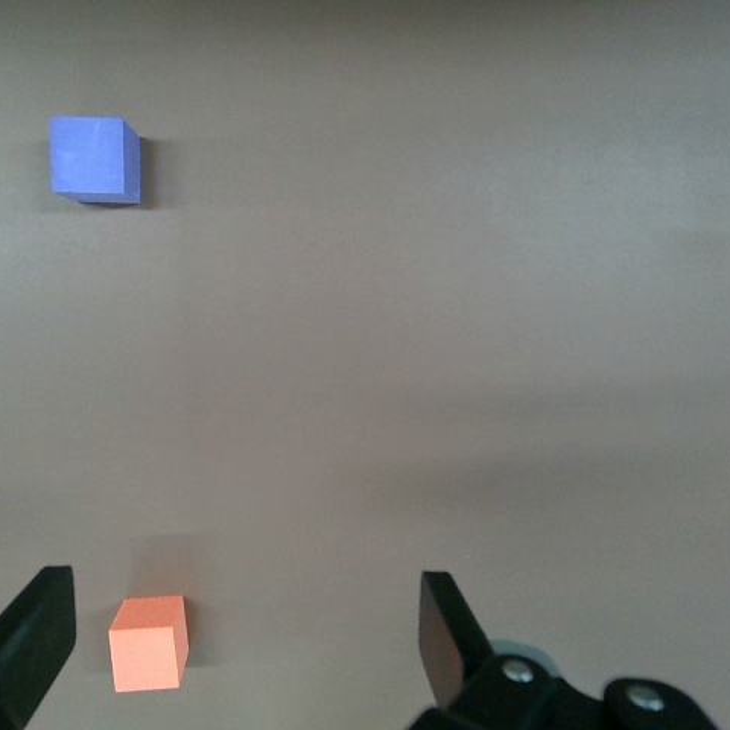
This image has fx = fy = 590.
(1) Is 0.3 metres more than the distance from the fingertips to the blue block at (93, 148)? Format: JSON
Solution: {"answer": false}
